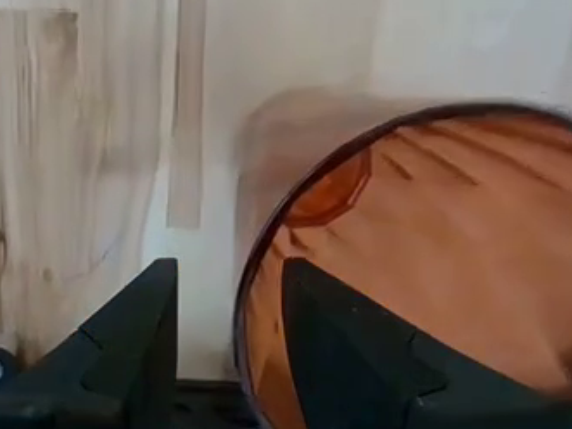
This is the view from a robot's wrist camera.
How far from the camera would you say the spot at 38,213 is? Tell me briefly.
Depth: 257 millimetres.

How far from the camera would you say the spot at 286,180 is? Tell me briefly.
Depth: 275 millimetres.

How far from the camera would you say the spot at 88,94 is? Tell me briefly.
Depth: 245 millimetres.

